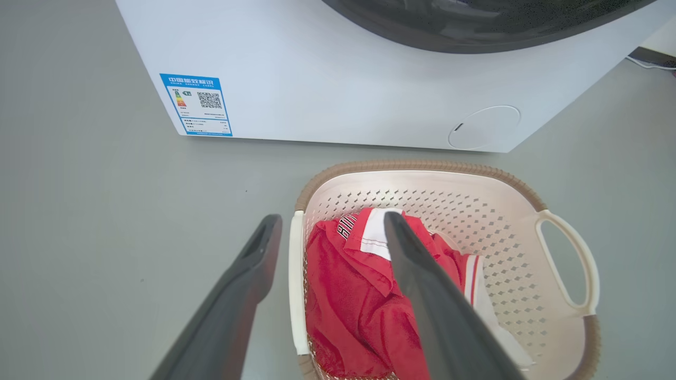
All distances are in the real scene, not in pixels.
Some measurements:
Measured point to point, the spot at (330,356) and the spot at (212,179) are thirty centimetres apart.
In this image, the depth of the spot at (343,365) is roughly twenty-nine centimetres.
The actual distance between the spot at (336,215) and the spot at (133,257) is close to twenty-seven centimetres.
Taking depth into account, the spot at (343,365) and the spot at (157,197) are thirty-four centimetres apart.
